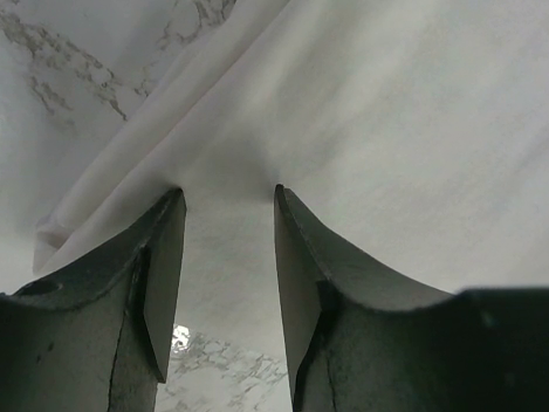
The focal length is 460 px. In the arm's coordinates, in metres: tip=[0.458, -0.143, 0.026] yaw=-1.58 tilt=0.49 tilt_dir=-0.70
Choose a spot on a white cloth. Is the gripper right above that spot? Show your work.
White cloth: at (400, 70)
Where the gripper would land: (223, 193)
Gap right in the picture ≈ 0.058 m
Gap up in the picture ≈ 0.038 m
Picture right, in the arm's axes = (cos(yaw), sin(yaw)) = (cos(-1.58), sin(-1.58)) = (-0.009, -1.000)
Picture up, in the arm's axes = (-sin(yaw), cos(yaw)) = (1.000, -0.009)
Move = gap right · picture right + gap up · picture up = 0.058 · (-0.009, -1.000) + 0.038 · (1.000, -0.009) = (0.037, -0.058) m
Goal = tip + move = (0.458, -0.143) + (0.037, -0.058) = (0.495, -0.201) m
Distance to move = √(0.037² + (-0.058)²) = 0.069 m
Lined up (within 0.02 m)? 0.069 ≥ 0.02, so no
